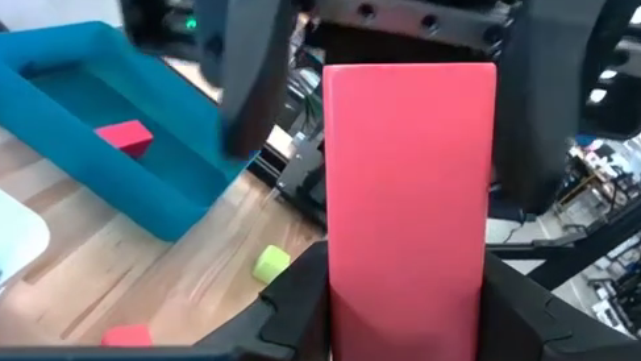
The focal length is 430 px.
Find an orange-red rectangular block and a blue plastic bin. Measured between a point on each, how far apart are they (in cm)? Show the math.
Orange-red rectangular block: pixel (408, 110), depth ≈ 7.7 cm
Blue plastic bin: pixel (66, 81), depth ≈ 50.4 cm
Gap in the image plane ≈ 37.5 cm
Depth gap = 50.4 − 7.7 = 42.7 cm
Straight-line distance = √(gap in the image plane² + depth gap²) = √(37.5² + 42.7²) = 56.8 cm
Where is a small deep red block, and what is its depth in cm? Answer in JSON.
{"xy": [127, 336], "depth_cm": 32.4}
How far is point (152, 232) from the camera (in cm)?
44.0
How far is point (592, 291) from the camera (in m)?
4.870
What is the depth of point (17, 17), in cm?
182.1
